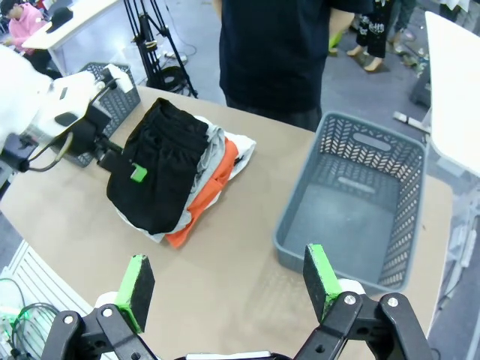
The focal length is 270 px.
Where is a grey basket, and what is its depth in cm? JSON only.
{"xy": [355, 200], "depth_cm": 54.4}
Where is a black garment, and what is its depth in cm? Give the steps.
Position in the image: (167, 144)
Opposite edges: (132, 223), (184, 112)
Apparent size = √((184 − 132)² + (223 − 112)²) = 123 px
Real size ≈ 22.3 cm
Distance from the camera = focal length × real size / apparent size = 270 × 22.3 / 123 = 49.0 cm
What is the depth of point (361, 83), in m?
2.023
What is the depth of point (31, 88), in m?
0.251
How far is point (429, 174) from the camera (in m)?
1.506
